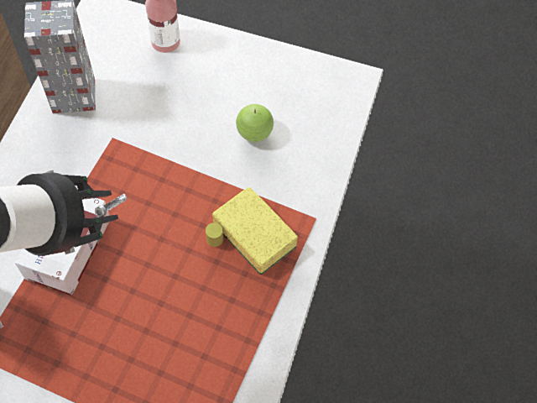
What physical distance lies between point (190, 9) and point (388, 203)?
0.881m

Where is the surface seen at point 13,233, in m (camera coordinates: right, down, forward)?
(-0.240, 0.030, 0.753)

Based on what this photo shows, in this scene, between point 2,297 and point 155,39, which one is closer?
point 2,297

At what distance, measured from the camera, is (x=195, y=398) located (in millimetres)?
1074

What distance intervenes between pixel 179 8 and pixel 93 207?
58.23 inches

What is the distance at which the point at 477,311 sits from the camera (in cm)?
204.6

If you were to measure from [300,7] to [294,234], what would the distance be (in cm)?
149.8

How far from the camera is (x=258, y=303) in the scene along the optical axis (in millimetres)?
1140

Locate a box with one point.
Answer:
(60, 55)

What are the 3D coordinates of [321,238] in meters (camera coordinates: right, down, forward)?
(0.079, 0.056, 1.193)

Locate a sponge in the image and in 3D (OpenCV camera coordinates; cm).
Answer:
(255, 230), at (-1.9, 4.2, 115.5)

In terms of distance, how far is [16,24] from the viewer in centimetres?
243.9

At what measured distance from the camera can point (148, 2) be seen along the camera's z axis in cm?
126.5

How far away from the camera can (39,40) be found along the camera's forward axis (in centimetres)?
112.6

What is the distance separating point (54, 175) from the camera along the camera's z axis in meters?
0.815

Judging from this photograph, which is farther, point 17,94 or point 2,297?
point 17,94

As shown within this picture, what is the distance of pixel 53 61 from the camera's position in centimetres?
117.0

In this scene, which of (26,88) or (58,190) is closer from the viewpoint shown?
(58,190)

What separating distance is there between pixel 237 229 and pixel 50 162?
0.322 m
